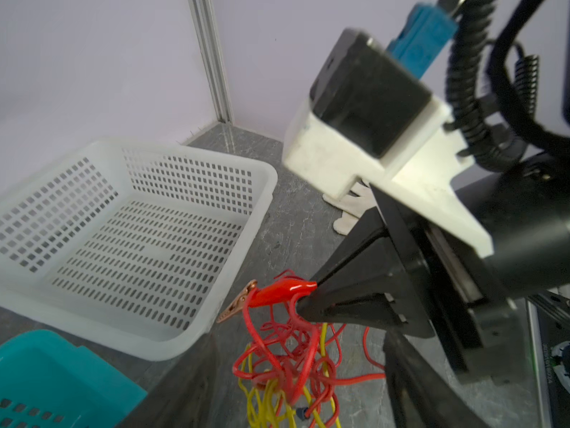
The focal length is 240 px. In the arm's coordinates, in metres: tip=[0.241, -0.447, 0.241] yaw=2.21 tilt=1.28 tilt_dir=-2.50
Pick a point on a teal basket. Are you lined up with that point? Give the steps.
Teal basket: at (43, 382)
Spot straight below the gripper: (296, 387)
Error right in the image ≈ -0.233 m
Error up in the image ≈ 0.030 m
Image right, in the arm's axes = (cos(yaw), sin(yaw)) = (cos(2.21), sin(2.21)) = (-0.597, 0.803)
Image up, in the arm's axes = (-sin(yaw), cos(yaw)) = (-0.803, -0.597)
Move = error right × image right + error up × image up = -0.233 × (-0.597, 0.803) + 0.030 × (-0.803, -0.597) = (0.115, -0.205) m
Target = tip + move = (0.241, -0.447) + (0.115, -0.205) = (0.356, -0.652) m
Length of the move = √(0.115² + (-0.205)²) = 0.235 m
Lined up (within 0.02 m)? 0.235 ≥ 0.02, so no
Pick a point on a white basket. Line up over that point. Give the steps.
White basket: at (109, 251)
Spot straight below the gripper: (296, 387)
Error right in the image ≈ -0.298 m
Error up in the image ≈ 0.209 m
Image right, in the arm's axes = (cos(yaw), sin(yaw)) = (cos(2.21), sin(2.21)) = (-0.597, 0.803)
Image up, in the arm's axes = (-sin(yaw), cos(yaw)) = (-0.803, -0.597)
Move = error right × image right + error up × image up = -0.298 × (-0.597, 0.803) + 0.209 × (-0.803, -0.597) = (0.010, -0.364) m
Target = tip + move = (0.241, -0.447) + (0.010, -0.364) = (0.251, -0.811) m
Length of the move = √(0.010² + (-0.364)²) = 0.364 m
Already lined up (within 0.02 m)? 0.364 ≥ 0.02, so no
